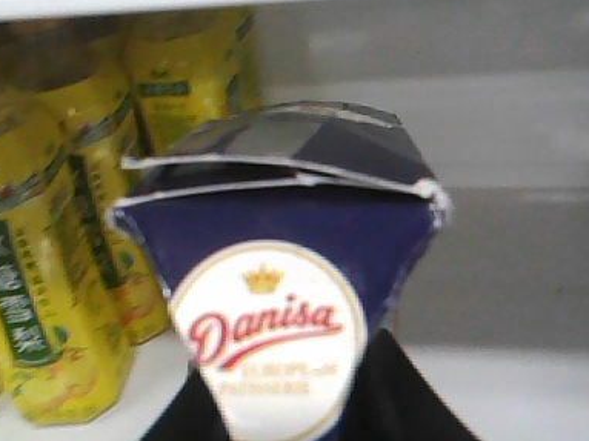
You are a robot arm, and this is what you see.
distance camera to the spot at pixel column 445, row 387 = 41.2 cm
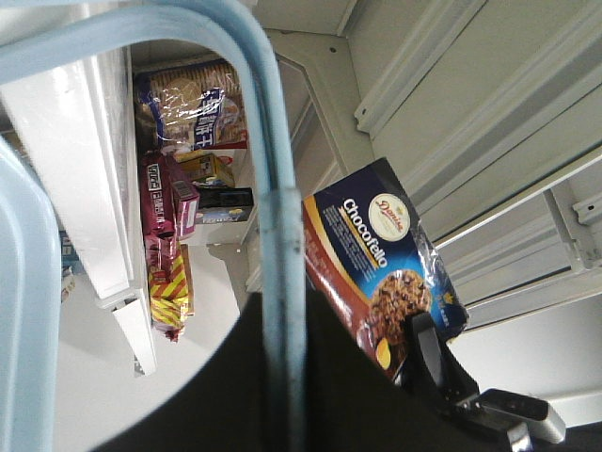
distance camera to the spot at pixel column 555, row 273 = 64.9 cm
